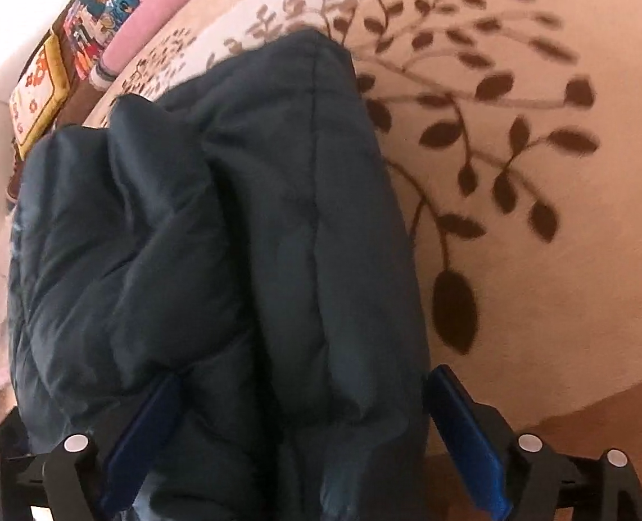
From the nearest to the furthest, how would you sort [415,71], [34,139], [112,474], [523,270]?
1. [112,474]
2. [523,270]
3. [415,71]
4. [34,139]

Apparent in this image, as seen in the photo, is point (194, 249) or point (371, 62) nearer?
point (194, 249)

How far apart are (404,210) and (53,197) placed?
0.566 feet

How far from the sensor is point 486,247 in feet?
0.492

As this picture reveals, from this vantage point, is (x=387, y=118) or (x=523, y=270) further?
(x=387, y=118)

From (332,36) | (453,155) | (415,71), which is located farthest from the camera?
(332,36)

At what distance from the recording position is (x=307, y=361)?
100 mm

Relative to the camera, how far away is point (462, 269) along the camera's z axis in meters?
0.154

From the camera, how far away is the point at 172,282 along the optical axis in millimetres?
100

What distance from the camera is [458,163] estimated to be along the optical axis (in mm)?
169

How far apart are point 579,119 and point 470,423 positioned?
0.536 ft

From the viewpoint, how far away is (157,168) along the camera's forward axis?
108mm

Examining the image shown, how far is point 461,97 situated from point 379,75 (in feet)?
0.214

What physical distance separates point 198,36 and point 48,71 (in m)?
0.889

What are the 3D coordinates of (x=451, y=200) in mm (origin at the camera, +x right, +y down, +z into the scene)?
(66, -31, 166)

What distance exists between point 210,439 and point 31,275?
10.7 centimetres

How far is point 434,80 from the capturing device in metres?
0.191

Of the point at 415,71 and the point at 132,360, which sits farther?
the point at 415,71

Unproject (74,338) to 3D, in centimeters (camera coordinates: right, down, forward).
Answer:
(-8.4, 2.6, 9.5)

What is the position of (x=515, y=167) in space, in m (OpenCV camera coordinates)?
(0.098, -0.048, 0.151)

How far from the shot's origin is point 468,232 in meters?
0.157

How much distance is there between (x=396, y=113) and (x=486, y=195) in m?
0.081

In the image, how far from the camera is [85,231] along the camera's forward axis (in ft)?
0.369
